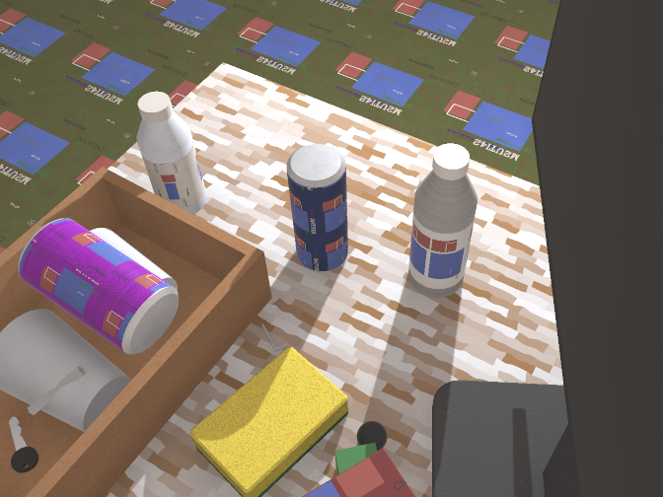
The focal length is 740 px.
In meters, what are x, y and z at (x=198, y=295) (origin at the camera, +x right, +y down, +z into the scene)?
(-0.130, 0.046, 0.731)

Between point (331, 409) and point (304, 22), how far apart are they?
1635 millimetres

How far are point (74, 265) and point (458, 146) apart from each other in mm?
329

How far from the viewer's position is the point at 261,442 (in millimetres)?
605

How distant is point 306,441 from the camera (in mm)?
611

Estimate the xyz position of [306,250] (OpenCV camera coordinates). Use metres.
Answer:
(-0.024, 0.002, 0.721)

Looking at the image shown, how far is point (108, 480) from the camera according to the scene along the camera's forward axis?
0.609m

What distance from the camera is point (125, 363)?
687 mm

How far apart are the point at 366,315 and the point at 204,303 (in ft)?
0.532

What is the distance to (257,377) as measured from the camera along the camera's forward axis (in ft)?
2.104

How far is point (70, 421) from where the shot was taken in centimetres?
60.6

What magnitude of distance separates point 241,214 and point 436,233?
9.61 inches

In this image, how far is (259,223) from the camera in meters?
0.788

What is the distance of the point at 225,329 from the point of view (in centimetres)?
67.2

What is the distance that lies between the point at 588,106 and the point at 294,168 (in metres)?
0.270

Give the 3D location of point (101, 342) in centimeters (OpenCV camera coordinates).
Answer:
(-21.6, 8.8, 70.2)

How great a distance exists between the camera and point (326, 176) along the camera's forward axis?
0.644 meters

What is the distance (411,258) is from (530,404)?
0.173 metres

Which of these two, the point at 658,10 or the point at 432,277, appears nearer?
the point at 658,10
